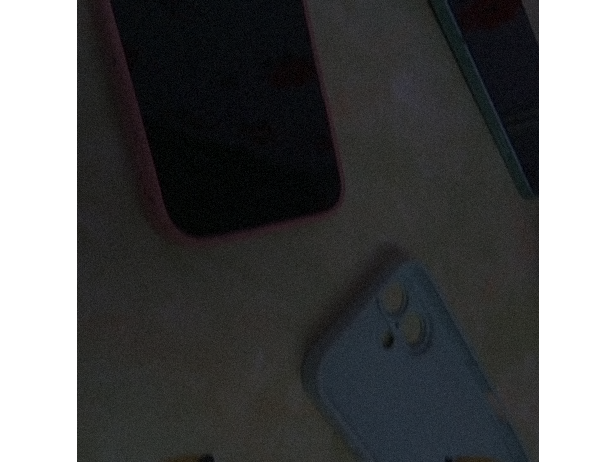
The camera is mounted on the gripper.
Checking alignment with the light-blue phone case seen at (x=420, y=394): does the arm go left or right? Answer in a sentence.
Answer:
Aligning the TCP with the light-blue phone case seen at (x=420, y=394) requires a shift to the right.
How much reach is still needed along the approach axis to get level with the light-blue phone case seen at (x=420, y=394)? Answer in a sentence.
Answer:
Measured along the approach axis, the fingertips are short of the light-blue phone case seen at (x=420, y=394) by 4.0 in.
